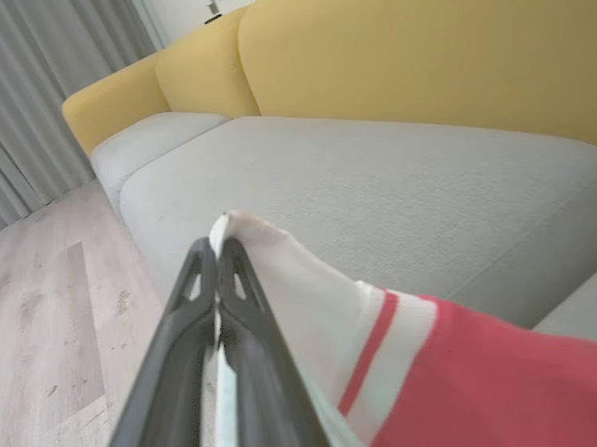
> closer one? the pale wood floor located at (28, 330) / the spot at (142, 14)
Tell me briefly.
It's the pale wood floor located at (28, 330).
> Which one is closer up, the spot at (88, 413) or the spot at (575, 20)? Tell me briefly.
The spot at (575, 20) is the nearer one.
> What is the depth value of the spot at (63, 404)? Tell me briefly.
The camera is 0.902 m from the spot at (63, 404).
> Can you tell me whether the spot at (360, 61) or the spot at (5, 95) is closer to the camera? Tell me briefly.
That's the spot at (360, 61).
